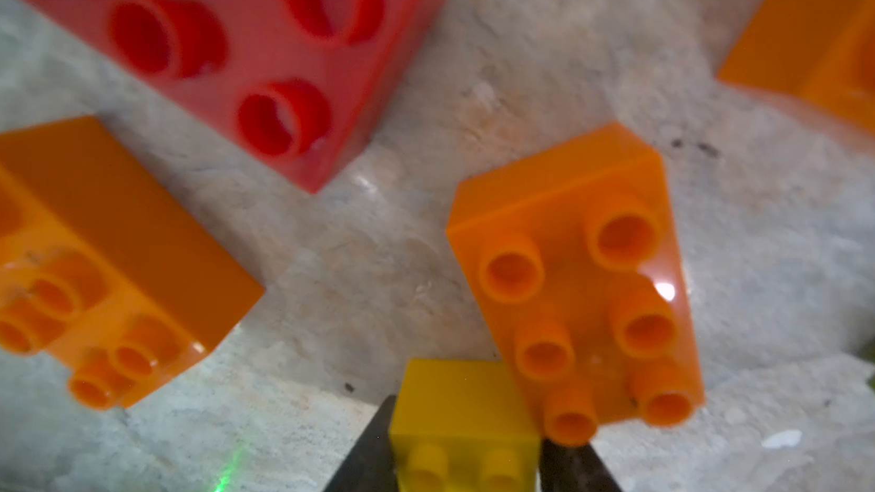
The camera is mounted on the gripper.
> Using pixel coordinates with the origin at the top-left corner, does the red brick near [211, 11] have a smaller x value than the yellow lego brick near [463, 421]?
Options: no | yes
yes
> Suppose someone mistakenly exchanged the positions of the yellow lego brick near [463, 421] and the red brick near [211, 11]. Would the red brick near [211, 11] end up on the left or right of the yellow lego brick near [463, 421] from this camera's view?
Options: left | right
right
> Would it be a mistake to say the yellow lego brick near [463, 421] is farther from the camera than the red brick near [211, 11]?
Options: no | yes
no
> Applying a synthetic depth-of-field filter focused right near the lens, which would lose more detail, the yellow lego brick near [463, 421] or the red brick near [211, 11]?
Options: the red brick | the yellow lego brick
the yellow lego brick
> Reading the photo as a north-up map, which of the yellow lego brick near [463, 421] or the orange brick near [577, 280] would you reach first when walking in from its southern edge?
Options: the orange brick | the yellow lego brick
the yellow lego brick
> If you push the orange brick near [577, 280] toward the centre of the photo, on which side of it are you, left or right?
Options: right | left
right
